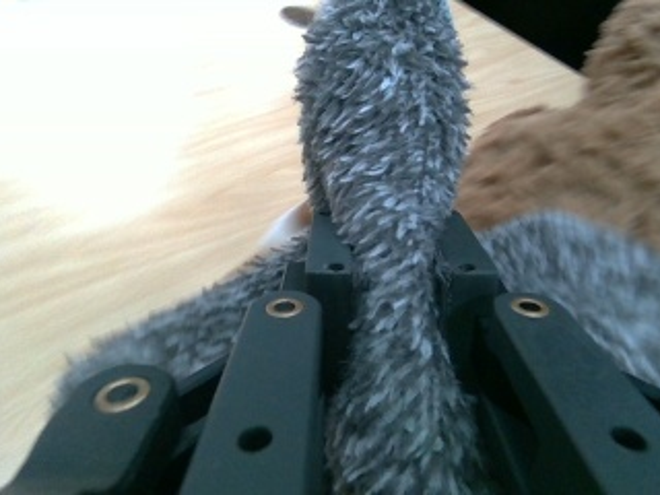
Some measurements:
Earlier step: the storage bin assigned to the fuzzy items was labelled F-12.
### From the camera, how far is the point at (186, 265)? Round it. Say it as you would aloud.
Ten inches.

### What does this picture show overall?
A fuzzy grey plush item sits between the dark jaws of a gripper, with a fuzzy brown item behind it and a pale wooden surface below.

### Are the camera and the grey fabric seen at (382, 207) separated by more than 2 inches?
Yep.

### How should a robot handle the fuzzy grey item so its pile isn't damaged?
Squeeze gently, avoid tugging

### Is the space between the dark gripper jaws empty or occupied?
Occupied

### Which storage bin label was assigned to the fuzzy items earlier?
F-12

